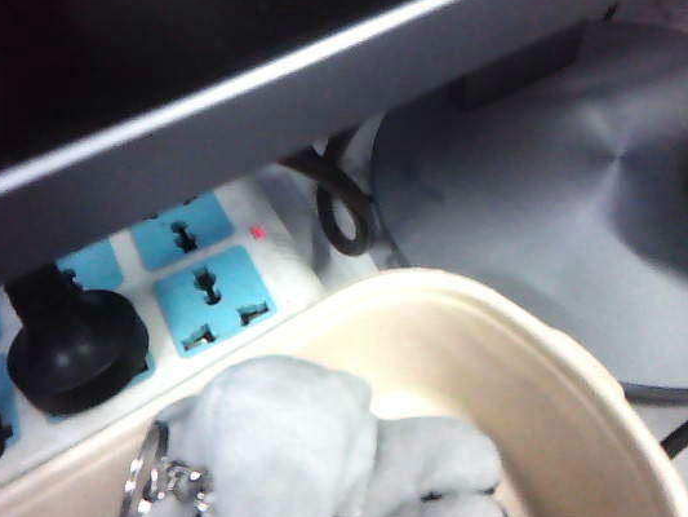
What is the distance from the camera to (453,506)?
106 millimetres

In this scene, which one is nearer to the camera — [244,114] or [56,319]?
[244,114]

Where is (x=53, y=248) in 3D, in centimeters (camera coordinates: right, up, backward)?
(-4.0, 0.1, -7.9)

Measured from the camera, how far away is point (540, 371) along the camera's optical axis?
0.160 meters

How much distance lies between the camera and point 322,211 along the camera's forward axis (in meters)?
0.245

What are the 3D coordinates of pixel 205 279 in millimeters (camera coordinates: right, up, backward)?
(-47, -7, -199)

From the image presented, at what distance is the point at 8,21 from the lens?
59 mm

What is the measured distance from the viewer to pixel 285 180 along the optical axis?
25.9 centimetres

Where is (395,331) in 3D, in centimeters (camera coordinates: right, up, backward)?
(1.5, -2.2, -17.6)

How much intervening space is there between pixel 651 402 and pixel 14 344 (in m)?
0.194

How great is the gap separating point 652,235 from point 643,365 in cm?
5.3

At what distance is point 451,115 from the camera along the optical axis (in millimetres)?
262

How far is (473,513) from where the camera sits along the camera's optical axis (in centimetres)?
10.4

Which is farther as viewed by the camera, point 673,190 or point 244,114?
point 673,190

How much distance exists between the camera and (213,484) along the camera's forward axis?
0.087 m

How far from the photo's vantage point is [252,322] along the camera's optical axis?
18.8 centimetres

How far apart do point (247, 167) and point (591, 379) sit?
0.361ft

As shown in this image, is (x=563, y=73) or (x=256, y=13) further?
(x=563, y=73)

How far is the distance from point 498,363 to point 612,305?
58 millimetres

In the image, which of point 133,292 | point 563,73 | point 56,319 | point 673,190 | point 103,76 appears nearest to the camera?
point 103,76

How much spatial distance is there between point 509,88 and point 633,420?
0.166 m

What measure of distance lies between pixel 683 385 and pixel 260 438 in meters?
0.152

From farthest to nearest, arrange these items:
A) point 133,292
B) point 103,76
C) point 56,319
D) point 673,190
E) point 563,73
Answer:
point 563,73, point 673,190, point 133,292, point 56,319, point 103,76
